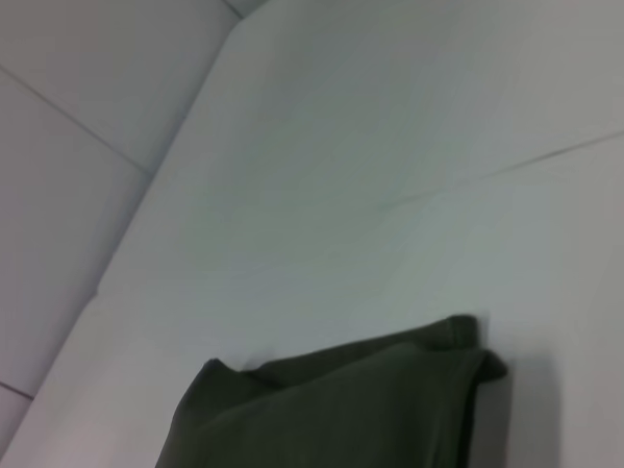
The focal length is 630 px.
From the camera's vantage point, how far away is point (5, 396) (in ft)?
2.768

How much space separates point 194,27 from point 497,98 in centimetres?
81.9

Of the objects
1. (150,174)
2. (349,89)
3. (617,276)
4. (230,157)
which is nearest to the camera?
(617,276)

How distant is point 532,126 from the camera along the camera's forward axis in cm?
43.5

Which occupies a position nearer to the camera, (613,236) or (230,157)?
(613,236)

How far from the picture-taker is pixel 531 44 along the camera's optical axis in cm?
49.3

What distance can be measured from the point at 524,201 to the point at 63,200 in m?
0.754

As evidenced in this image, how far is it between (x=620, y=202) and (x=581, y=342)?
0.087 meters

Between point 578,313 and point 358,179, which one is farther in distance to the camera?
point 358,179

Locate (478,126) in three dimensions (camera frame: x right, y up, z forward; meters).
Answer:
(0.126, 0.081, 0.479)

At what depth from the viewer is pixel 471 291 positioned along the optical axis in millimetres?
383

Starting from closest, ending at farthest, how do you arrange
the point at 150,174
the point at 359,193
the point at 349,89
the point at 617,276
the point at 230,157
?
the point at 617,276
the point at 359,193
the point at 349,89
the point at 230,157
the point at 150,174

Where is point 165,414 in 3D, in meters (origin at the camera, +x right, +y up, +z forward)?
(-0.131, -0.162, 0.569)

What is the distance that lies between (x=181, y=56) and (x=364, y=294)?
824mm

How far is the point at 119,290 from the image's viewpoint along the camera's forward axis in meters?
0.847

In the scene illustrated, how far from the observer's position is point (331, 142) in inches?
25.27

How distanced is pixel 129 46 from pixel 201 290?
0.589m

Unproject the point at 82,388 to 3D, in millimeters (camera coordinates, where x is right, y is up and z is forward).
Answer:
(-266, -179, 741)

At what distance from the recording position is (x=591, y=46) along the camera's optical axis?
442 mm

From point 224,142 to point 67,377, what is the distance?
1.210 ft

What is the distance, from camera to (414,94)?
579 millimetres

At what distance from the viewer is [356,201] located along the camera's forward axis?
540 mm

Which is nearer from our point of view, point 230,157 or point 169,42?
point 230,157
